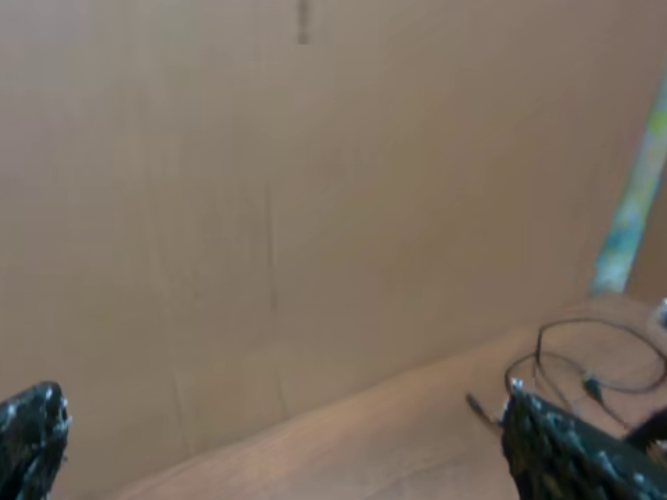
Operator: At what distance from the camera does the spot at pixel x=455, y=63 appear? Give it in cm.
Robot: Roughly 57.5 centimetres.
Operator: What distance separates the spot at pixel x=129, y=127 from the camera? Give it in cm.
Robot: Estimated at 41.9 centimetres.
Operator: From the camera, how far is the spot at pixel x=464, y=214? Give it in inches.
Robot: Roughly 27.4 inches.
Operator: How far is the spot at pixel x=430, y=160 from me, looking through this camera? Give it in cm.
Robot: 62.0 centimetres from the camera.
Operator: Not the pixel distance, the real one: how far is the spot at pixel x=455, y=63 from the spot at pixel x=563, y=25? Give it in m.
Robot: I'd say 0.186 metres.
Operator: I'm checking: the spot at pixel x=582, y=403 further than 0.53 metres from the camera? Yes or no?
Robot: Yes
